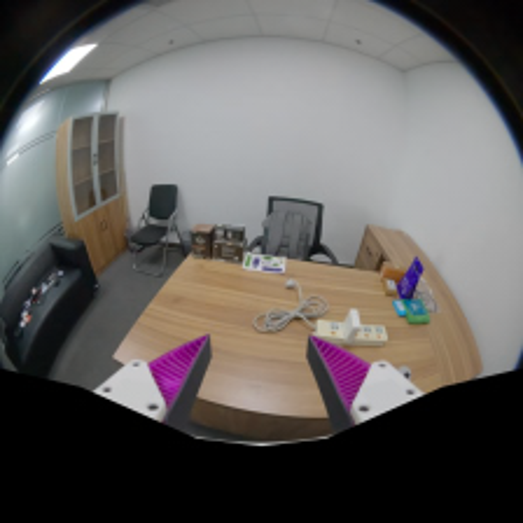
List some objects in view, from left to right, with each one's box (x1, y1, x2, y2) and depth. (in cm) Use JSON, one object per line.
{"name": "white power strip", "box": [93, 360, 166, 420], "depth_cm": 6.8}
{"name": "black office chair", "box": [128, 184, 187, 276], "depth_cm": 200.4}
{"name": "brown cardboard box", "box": [191, 224, 215, 259], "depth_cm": 87.9}
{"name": "brown cardboard box", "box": [212, 240, 247, 264], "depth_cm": 90.4}
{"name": "brown cardboard box", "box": [215, 224, 245, 243], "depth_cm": 86.6}
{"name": "black office chair", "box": [247, 196, 339, 264], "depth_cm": 142.5}
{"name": "gray backpack", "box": [262, 210, 313, 259], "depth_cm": 134.3}
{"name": "black office chair", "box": [306, 336, 371, 434], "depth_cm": 9.8}
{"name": "white power strip", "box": [313, 308, 388, 346], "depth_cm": 54.2}
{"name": "white power strip", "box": [350, 362, 423, 425], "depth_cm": 6.9}
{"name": "wooden cabinet", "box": [355, 226, 388, 271], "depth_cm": 141.1}
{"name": "brown cardboard box", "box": [381, 262, 406, 283], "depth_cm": 86.4}
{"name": "brown cardboard box", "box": [383, 278, 397, 297], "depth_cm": 79.9}
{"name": "blue box", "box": [392, 299, 406, 318], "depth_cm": 72.3}
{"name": "green box", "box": [404, 299, 430, 325], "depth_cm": 66.2}

